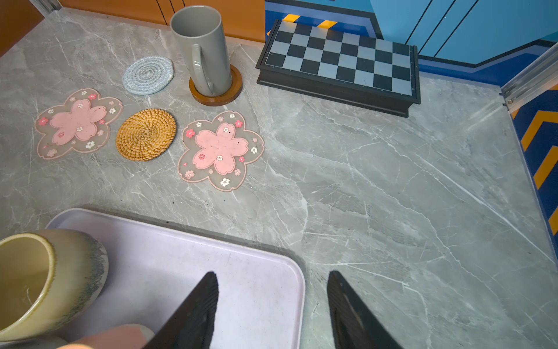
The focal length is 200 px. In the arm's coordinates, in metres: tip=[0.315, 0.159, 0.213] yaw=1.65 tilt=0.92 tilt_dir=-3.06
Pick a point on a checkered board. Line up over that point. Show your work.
Checkered board: at (363, 61)
Where the gripper would land: (274, 277)
Error right in the picture ~ 0.182 m
Error up in the picture ~ 0.371 m
Picture right, in the arm's axes = (cos(yaw), sin(yaw)) = (cos(1.65), sin(1.65)) = (-0.079, 0.997)
Picture up, in the arm's axes = (-sin(yaw), cos(yaw)) = (-0.997, -0.079)
Move = error right * picture right + error up * picture up = 0.182 * (-0.079, 0.997) + 0.371 * (-0.997, -0.079) = (-0.384, 0.152) m
New position = tip + move = (0.315, 0.159) + (-0.384, 0.152) = (-0.069, 0.311) m
Distance to move = sqrt((-0.384)**2 + 0.152**2) = 0.413 m
Already lined up (within 0.02 m)? 0.413 >= 0.02, so no
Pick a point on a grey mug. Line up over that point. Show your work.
Grey mug: at (196, 23)
Where the gripper would land: (274, 277)
Error right in the picture ~ -0.135 m
Error up in the picture ~ 0.362 m
Picture right, in the arm's axes = (cos(yaw), sin(yaw)) = (cos(1.65), sin(1.65)) = (-0.079, 0.997)
Picture up, in the arm's axes = (-sin(yaw), cos(yaw)) = (-0.997, -0.079)
Move = error right * picture right + error up * picture up = -0.135 * (-0.079, 0.997) + 0.362 * (-0.997, -0.079) = (-0.350, -0.163) m
New position = tip + move = (0.315, 0.159) + (-0.350, -0.163) = (-0.035, -0.004) m
Distance to move = sqrt((-0.350)**2 + (-0.163)**2) = 0.386 m
Already lined up (within 0.02 m)? 0.386 >= 0.02, so no
